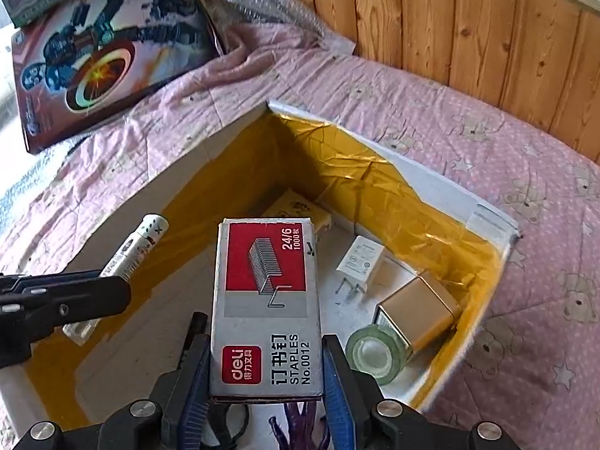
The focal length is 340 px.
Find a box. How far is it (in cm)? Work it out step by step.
Position in the image: (266, 316)
Edge pixels: (213, 310), (318, 310)
Size in pixels = 318 - 213 = 105 px
Real size ≈ 3.7 cm
Depth = focal length × real size / size in pixels = 340 × 3.7 / 105 = 12.0 cm
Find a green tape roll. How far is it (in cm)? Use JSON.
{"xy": [375, 351], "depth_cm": 24.1}
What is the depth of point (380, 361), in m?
0.24
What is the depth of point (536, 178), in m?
0.32
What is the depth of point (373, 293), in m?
0.29
